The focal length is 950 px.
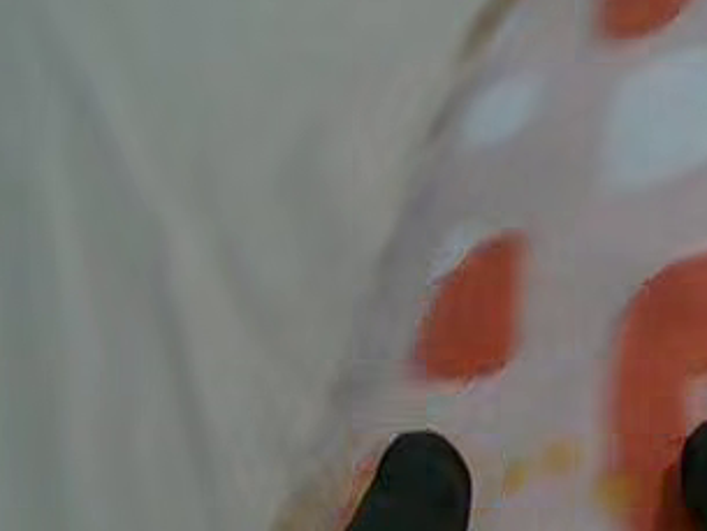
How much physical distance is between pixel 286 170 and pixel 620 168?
31.1 centimetres

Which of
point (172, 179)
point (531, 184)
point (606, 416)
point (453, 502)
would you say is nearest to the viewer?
point (453, 502)

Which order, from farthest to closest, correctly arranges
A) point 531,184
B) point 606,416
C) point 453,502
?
point 531,184 → point 606,416 → point 453,502

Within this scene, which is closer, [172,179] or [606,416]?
[606,416]

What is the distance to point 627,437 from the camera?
0.372 feet

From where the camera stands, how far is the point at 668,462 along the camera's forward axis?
0.355ft

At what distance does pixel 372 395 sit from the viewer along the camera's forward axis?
5.74 inches

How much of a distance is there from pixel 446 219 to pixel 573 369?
0.042m

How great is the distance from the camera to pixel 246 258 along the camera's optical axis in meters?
0.414

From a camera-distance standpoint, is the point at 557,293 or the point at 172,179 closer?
the point at 557,293

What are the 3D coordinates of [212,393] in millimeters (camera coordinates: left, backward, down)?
(53, -376, 49)

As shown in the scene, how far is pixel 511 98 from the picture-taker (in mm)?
159

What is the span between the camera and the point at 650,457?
110 millimetres

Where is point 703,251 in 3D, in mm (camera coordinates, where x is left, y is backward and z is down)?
(-46, -120, -2)

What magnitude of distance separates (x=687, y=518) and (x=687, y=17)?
0.079 metres

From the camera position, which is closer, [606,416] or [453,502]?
[453,502]

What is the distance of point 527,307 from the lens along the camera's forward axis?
133 millimetres

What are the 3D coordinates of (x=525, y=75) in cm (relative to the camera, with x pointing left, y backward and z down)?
(-2.9, -16.0, -3.2)

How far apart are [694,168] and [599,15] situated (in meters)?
0.039

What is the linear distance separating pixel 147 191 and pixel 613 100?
0.359m

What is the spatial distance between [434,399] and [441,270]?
23mm

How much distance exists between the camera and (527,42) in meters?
0.164

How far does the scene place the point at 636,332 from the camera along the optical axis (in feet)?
0.394
